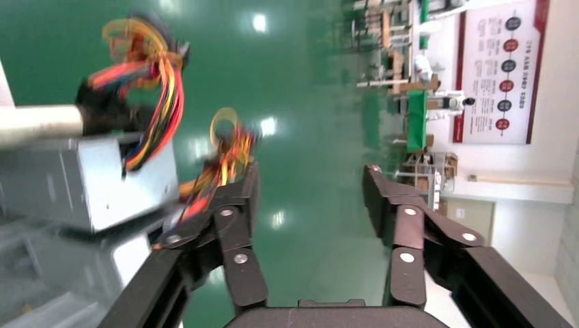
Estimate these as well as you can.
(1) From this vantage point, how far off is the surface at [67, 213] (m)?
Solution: ~0.239 m
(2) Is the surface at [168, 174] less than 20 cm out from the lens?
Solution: No
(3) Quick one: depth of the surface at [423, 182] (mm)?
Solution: ~7606 mm
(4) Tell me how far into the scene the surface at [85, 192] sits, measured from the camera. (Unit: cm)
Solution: ~22.5 cm
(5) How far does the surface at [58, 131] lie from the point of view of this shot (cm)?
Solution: ~27.4 cm
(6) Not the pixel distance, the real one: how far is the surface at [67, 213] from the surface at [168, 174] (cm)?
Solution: ~8.6 cm
